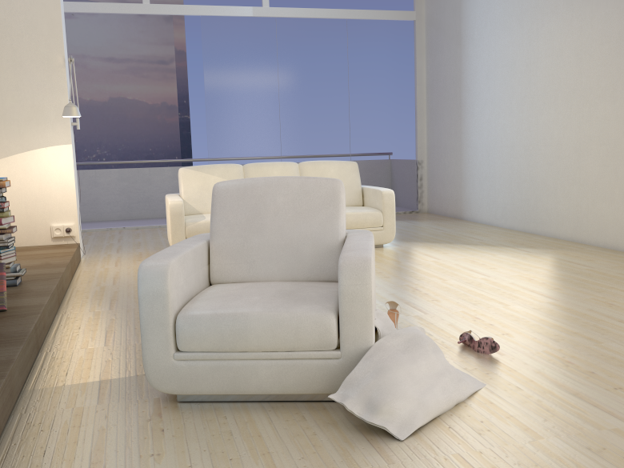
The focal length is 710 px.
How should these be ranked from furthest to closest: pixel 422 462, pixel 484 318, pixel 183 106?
pixel 183 106 > pixel 484 318 > pixel 422 462

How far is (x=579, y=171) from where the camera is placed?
675 cm

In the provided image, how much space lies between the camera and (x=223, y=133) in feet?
31.5

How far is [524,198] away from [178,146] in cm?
1029

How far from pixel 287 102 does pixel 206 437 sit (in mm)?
7698

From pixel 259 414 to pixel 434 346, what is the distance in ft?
2.46

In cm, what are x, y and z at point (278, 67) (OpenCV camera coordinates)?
(-45, -225, 968)

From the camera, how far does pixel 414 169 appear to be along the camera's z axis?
10318 mm

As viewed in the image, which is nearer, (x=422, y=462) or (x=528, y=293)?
(x=422, y=462)

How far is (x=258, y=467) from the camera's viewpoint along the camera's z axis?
2224 mm

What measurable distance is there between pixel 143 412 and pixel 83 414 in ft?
0.75

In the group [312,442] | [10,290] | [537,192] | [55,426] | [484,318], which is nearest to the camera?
[312,442]

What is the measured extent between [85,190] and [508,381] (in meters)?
8.50

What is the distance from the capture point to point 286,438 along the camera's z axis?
2.44m

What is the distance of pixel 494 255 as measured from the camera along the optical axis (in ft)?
20.4

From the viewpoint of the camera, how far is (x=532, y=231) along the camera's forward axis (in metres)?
7.62

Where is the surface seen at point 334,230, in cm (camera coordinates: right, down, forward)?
(10, -1, 326)

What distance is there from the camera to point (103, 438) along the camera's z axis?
2.51 m

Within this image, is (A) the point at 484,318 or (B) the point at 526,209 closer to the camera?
(A) the point at 484,318

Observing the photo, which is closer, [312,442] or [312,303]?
[312,442]

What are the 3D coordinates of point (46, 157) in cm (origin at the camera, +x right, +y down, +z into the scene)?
(-244, -71, 664)

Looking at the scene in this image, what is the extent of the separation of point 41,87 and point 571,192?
5.10m

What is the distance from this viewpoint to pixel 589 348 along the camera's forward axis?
3.34 meters
